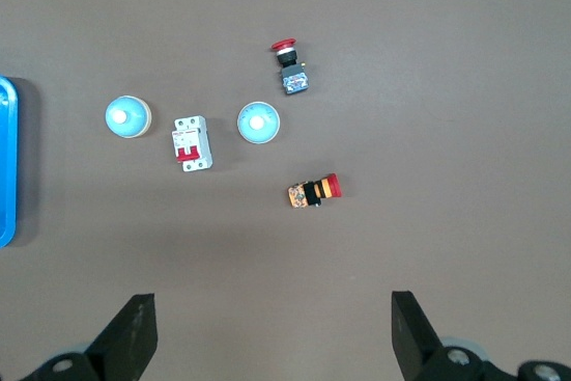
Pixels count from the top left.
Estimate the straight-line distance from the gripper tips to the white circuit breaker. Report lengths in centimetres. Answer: 42.7 centimetres.
